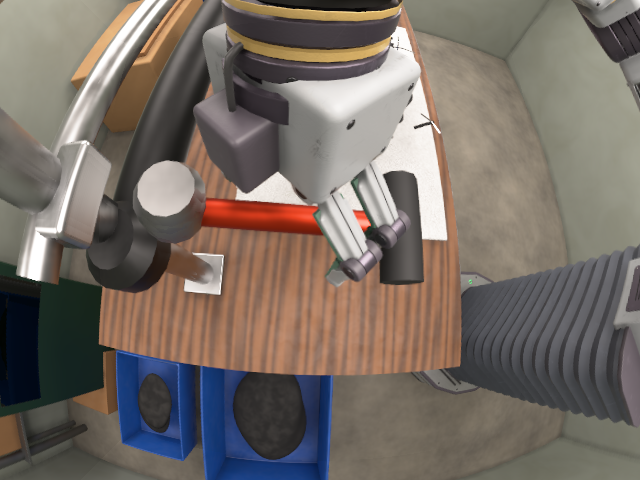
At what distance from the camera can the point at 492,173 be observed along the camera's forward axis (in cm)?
168.6

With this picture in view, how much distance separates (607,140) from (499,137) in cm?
90.1

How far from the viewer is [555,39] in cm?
137.0

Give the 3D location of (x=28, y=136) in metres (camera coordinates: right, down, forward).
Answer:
(-0.219, -0.078, 0.118)

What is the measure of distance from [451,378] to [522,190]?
58.11 inches

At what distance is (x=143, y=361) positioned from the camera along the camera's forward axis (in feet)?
3.898

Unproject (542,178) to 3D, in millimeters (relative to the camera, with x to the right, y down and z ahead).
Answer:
(1810, -500, 1748)

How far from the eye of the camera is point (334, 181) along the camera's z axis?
116mm

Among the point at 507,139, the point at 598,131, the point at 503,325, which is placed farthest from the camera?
the point at 507,139

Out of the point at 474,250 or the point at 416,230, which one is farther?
the point at 474,250

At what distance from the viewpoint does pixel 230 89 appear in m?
0.084

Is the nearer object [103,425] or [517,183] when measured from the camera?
[103,425]

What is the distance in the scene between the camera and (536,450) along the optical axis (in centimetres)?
117.4

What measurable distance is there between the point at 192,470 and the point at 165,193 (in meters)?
1.669

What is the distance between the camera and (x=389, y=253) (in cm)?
23.3

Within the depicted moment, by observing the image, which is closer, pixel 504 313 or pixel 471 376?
pixel 504 313

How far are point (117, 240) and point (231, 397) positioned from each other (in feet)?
4.087

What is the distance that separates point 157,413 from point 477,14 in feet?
12.175

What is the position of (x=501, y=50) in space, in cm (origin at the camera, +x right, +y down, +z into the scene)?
(189.4, -197.8, 202.8)

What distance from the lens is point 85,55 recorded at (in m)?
1.047

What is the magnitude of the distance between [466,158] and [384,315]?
1.519m

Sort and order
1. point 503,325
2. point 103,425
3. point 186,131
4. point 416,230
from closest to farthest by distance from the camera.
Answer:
point 416,230 → point 186,131 → point 503,325 → point 103,425

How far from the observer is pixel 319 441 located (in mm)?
1129
